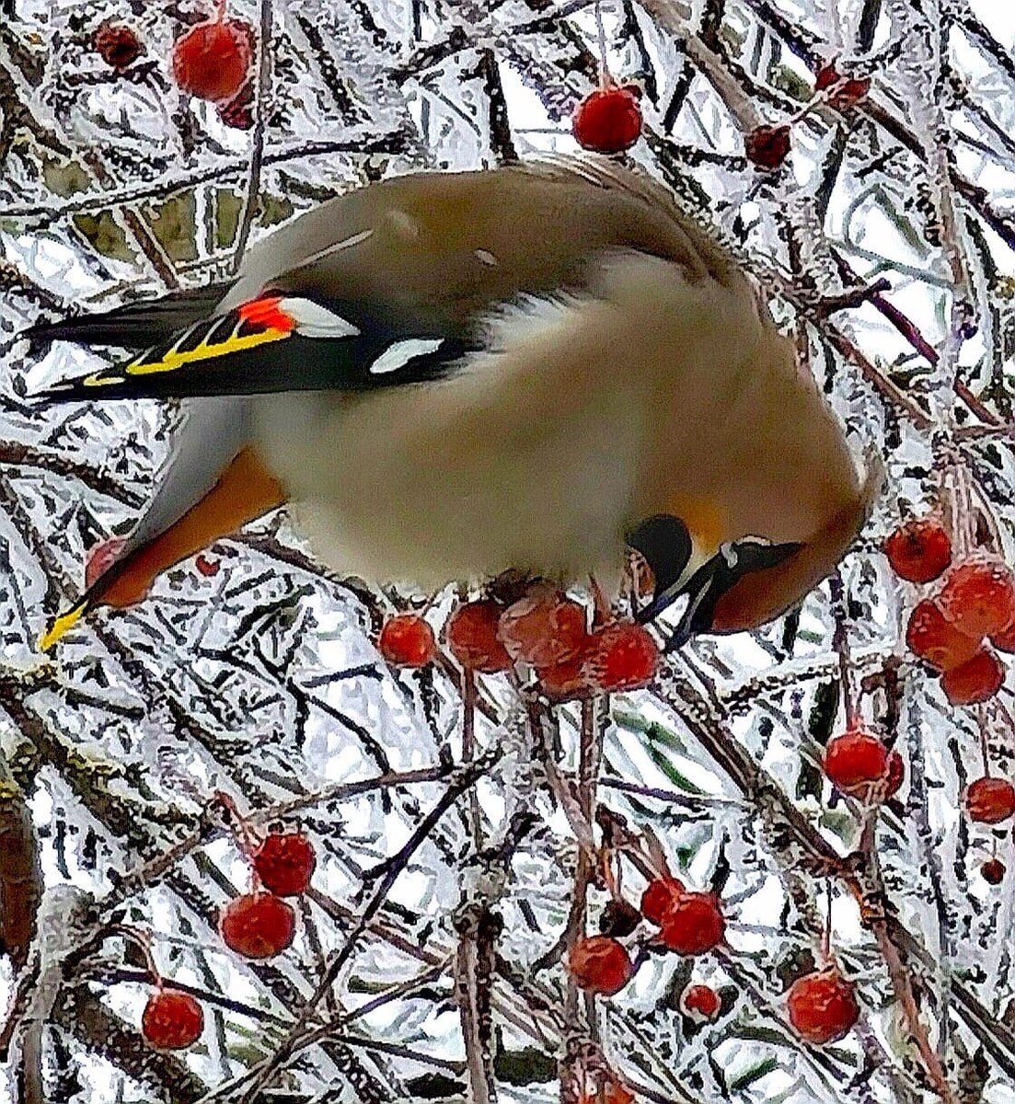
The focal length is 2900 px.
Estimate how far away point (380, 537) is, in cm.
53.7
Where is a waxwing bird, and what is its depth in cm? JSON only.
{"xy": [491, 396], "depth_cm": 52.1}
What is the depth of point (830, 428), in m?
0.536
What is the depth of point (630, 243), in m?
0.536
